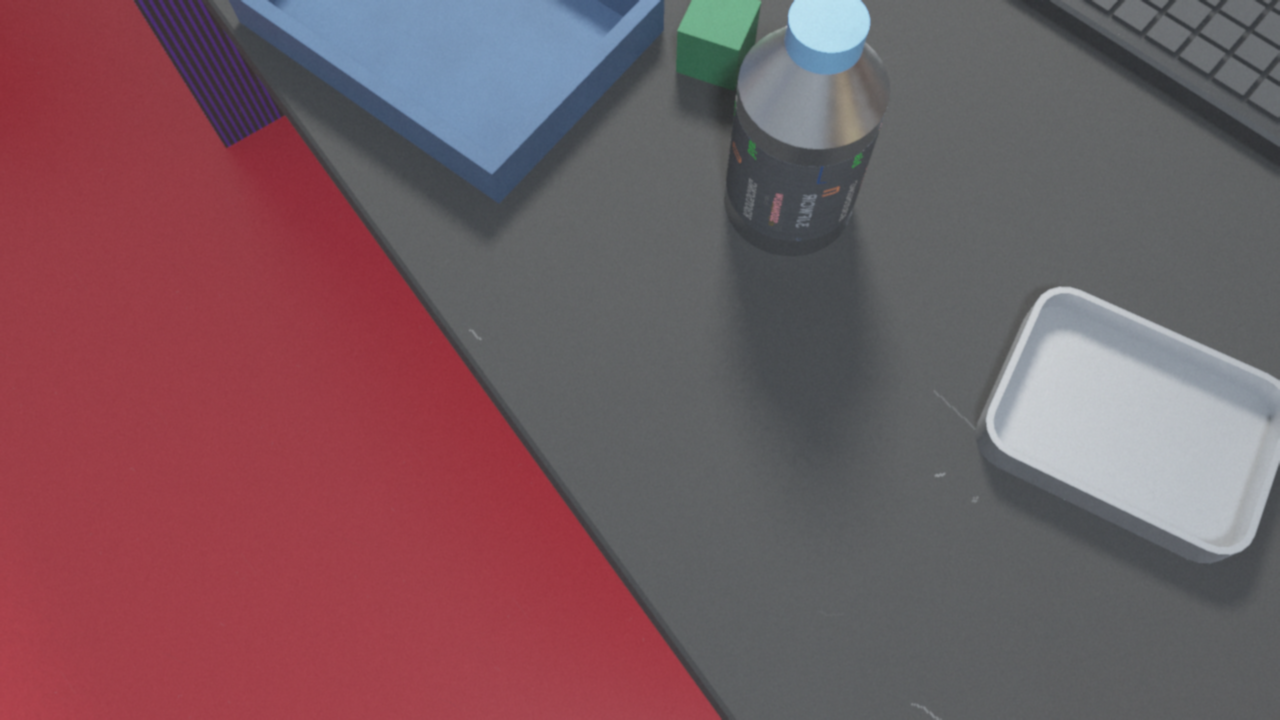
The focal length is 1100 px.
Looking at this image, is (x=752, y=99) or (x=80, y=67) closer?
(x=752, y=99)

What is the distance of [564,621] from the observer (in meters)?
1.332

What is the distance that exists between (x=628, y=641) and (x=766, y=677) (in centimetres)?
90.7

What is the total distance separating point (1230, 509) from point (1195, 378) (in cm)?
6.0

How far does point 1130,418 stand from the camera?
0.480 metres

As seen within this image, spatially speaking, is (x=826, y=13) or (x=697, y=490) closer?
(x=826, y=13)

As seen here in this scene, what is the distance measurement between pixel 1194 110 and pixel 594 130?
0.972 ft

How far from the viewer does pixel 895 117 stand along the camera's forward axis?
54.5cm

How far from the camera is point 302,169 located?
1.581 metres

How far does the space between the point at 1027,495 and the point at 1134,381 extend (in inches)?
2.91

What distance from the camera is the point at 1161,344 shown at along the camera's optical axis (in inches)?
19.23

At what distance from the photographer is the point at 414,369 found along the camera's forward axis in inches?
57.49

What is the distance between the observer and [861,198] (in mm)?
527

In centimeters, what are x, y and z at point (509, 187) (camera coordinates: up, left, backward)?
(8.2, 6.2, -52.6)

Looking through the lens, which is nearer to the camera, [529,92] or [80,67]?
[529,92]

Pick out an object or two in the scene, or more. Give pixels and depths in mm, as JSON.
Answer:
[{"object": "block", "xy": [716, 39], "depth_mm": 525}]

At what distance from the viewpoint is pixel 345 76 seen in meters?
0.530

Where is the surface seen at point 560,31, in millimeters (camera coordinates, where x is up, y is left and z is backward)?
(168, 41, -563)
